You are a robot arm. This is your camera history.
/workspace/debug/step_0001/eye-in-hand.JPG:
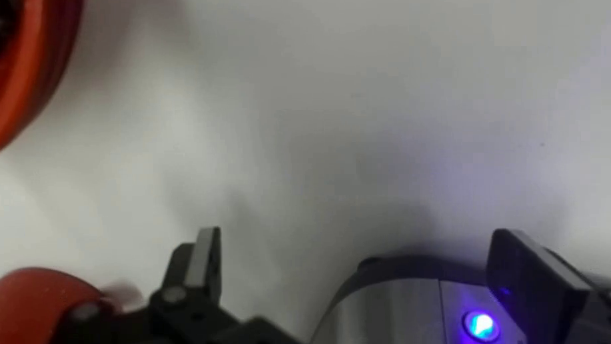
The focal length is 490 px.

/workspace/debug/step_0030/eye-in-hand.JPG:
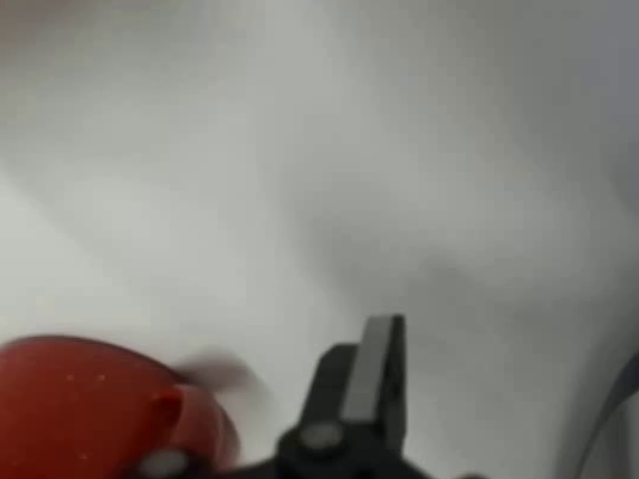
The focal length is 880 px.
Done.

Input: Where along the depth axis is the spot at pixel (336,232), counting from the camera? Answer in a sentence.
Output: That's 19.3 cm.
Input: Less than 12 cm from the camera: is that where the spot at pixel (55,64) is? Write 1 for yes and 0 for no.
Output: 0
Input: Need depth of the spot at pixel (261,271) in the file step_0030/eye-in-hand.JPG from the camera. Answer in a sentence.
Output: It's about 21.0 cm away.
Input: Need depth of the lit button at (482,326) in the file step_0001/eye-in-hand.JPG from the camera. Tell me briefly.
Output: Maybe 16.5 cm.
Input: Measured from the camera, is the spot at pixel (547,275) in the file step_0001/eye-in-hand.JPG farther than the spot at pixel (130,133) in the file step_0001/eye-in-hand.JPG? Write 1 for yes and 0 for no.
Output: 0
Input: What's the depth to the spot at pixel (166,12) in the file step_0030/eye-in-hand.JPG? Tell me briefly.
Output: Depth: 16.6 cm.
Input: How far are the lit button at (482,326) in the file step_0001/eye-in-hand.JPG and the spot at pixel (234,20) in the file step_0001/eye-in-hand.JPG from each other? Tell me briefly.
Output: Close to 12.7 cm.
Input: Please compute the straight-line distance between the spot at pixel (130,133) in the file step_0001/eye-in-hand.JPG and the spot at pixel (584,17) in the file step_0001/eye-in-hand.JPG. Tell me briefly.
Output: Around 15.2 cm.
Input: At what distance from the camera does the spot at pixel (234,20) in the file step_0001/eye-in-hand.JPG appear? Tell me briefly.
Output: About 15.5 cm from the camera.
